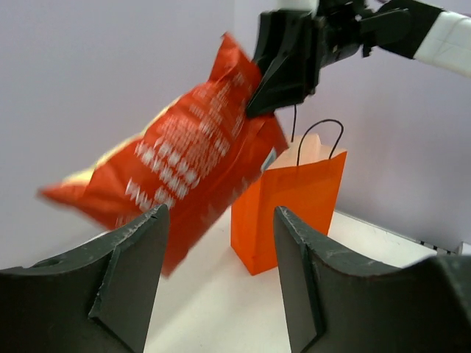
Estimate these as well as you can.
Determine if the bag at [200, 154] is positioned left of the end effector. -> yes
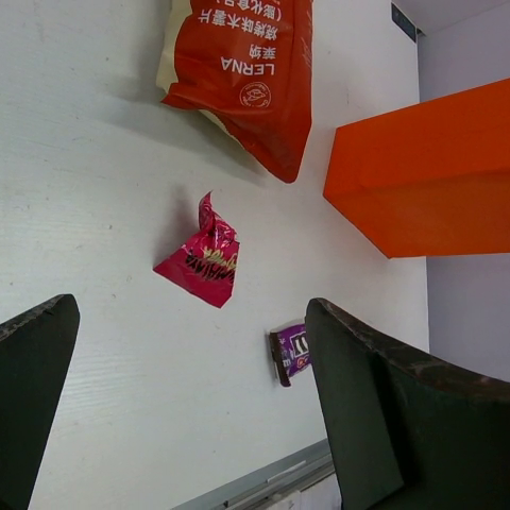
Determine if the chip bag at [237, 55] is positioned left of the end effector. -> no
